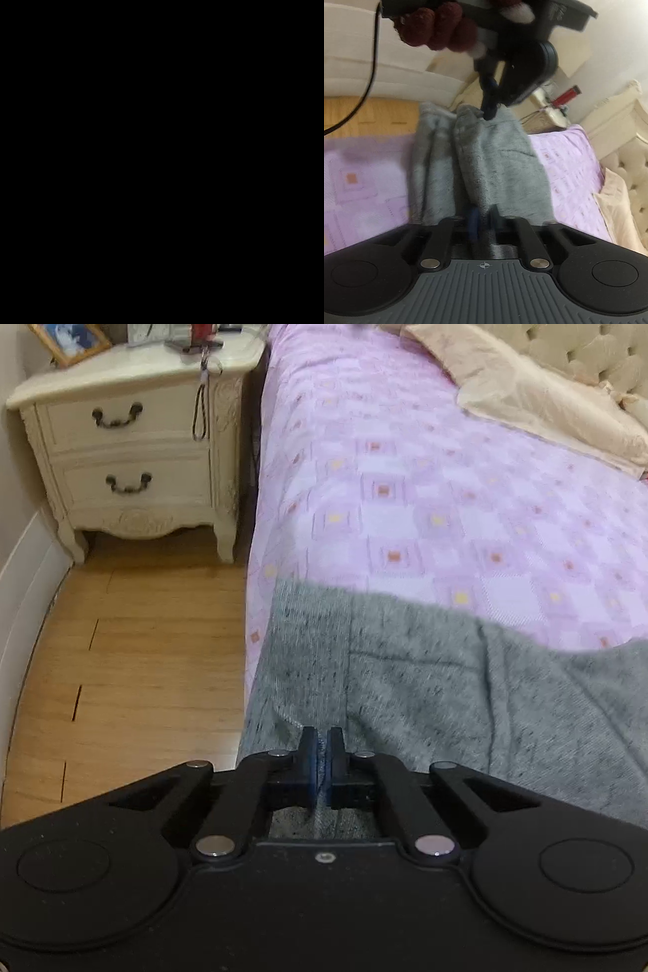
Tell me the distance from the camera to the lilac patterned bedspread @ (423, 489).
approx. 0.302 meters

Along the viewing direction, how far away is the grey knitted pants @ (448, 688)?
approx. 0.155 meters

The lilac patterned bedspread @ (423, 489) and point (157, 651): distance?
approx. 0.690 meters

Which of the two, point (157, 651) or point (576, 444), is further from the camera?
point (157, 651)

